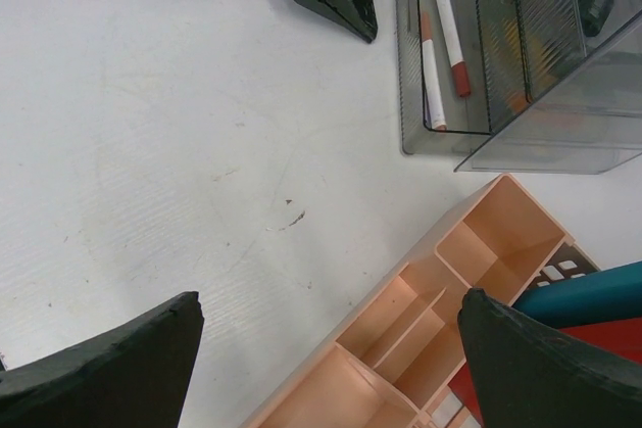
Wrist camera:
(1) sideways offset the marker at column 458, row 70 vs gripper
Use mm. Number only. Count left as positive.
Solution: -117
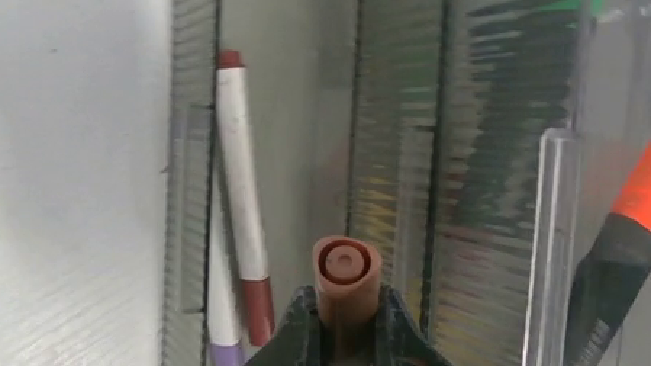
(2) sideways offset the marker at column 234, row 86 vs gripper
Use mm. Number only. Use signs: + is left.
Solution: +48
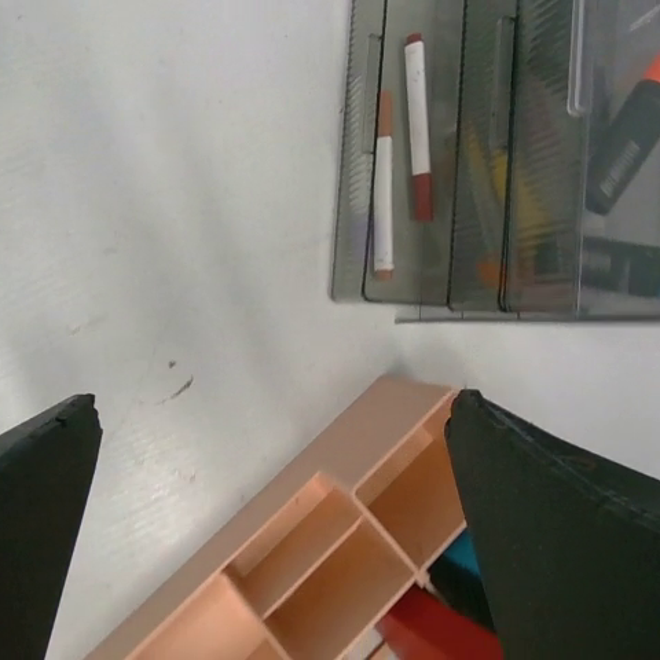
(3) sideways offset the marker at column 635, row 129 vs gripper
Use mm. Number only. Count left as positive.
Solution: -190
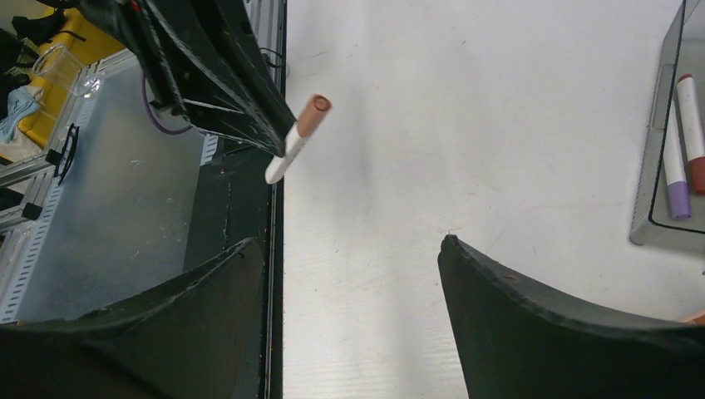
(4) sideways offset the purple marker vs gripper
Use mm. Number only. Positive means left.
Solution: -276
